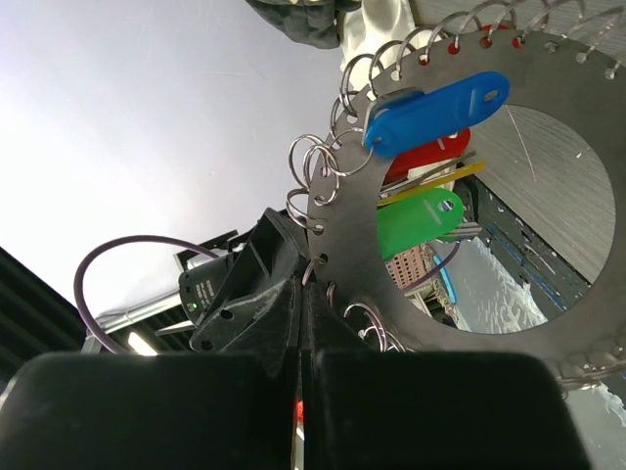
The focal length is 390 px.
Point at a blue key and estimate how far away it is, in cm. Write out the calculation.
Pixel: (407, 121)
Endpoints: (364, 136), (509, 86)
Size in pixels = sqrt((509 - 364)^2 + (136 - 86)^2) = 153 px
True size ≈ 5.1 cm
Depth = focal length * true size / size in pixels = 390 * 5.1 / 153 = 13.0 cm
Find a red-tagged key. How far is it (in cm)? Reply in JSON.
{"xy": [444, 149], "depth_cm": 14.7}
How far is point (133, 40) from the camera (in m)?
0.660
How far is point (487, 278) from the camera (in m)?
0.582
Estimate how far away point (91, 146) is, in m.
0.753
